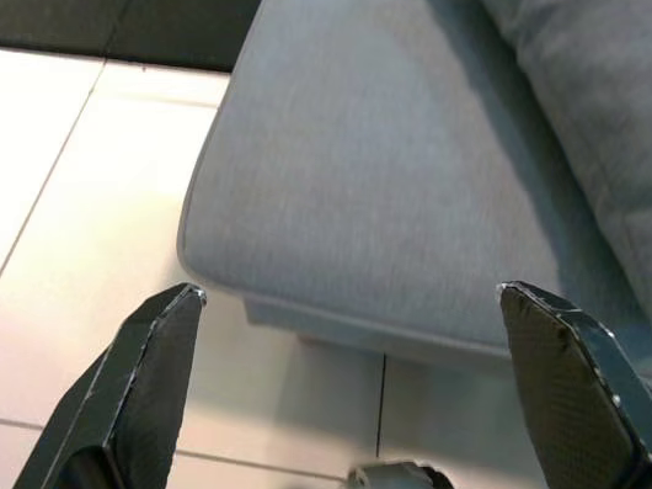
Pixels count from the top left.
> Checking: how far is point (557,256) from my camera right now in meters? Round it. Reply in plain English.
Measured from the camera, point (557,256) is 0.35 m away.
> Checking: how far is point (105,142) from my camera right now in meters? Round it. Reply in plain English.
Measured from the camera, point (105,142) is 0.89 m away.
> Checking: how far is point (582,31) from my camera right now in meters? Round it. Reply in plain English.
Measured from the camera, point (582,31) is 0.33 m away.
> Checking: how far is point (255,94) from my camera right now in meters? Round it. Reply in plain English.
Measured from the camera, point (255,94) is 0.44 m away.
